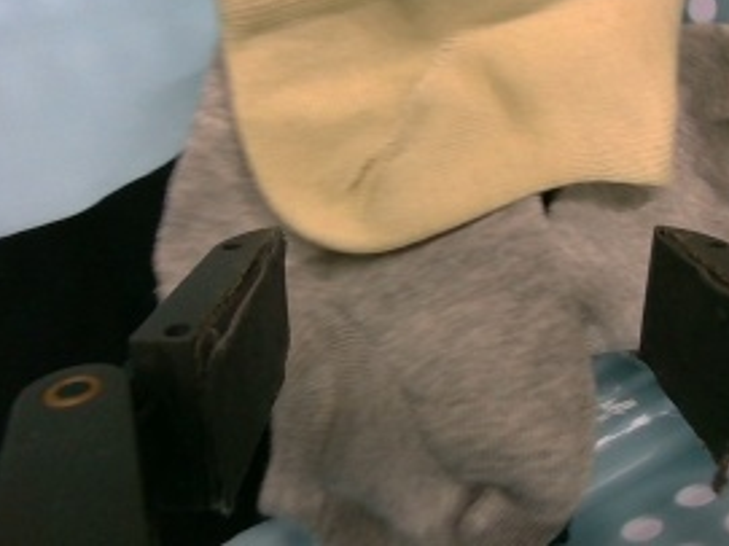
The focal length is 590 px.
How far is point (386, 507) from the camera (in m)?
0.108
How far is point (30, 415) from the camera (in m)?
0.060
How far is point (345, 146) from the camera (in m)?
0.121
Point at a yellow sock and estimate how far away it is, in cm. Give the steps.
Position in the image: (455, 73)
Opposite edges: (229, 76), (676, 76)
Apparent size = 676 − 229 = 447 px
True size ≈ 10.2 cm
Depth = focal length × true size / apparent size = 590 × 10.2 / 447 = 13.5 cm
